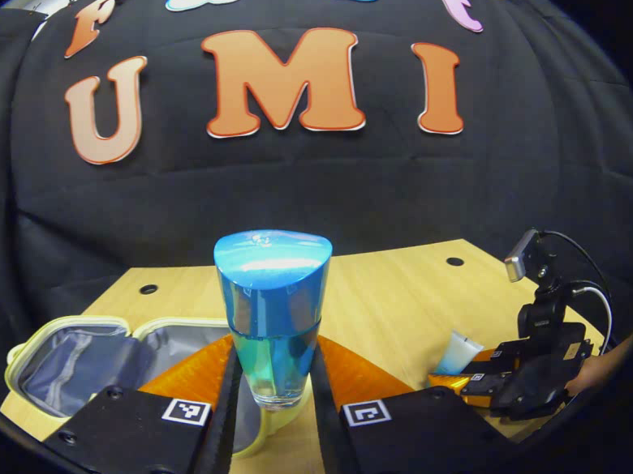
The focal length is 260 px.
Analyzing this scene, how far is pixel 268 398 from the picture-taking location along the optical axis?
129mm

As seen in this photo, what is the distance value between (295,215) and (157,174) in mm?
402

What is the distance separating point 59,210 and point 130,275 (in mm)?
378

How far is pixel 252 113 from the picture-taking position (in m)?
0.547

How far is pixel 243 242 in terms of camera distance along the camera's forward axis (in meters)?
0.094

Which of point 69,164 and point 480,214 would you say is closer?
point 69,164

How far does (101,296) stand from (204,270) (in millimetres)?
352

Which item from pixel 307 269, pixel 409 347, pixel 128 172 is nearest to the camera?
pixel 307 269

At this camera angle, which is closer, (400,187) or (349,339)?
(349,339)

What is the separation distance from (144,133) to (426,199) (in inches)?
32.51

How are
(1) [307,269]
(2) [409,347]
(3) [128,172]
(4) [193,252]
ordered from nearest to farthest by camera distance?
1. (1) [307,269]
2. (2) [409,347]
3. (3) [128,172]
4. (4) [193,252]

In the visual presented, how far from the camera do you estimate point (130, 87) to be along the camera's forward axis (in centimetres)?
43.6

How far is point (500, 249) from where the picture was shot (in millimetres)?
846

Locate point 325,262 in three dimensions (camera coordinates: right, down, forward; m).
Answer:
(0.003, 0.010, 0.088)

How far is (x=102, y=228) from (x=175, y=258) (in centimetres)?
27.7

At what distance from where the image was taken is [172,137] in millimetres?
536

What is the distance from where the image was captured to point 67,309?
0.631 meters

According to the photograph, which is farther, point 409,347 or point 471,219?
point 471,219

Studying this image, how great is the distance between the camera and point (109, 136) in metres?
0.490

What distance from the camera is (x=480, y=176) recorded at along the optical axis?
0.693 meters

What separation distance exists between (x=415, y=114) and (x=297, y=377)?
0.718m

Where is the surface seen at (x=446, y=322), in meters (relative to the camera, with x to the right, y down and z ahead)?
(0.291, 0.211, 0.493)

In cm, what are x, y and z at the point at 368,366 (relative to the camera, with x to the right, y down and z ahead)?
(2.7, 7.0, 10.9)
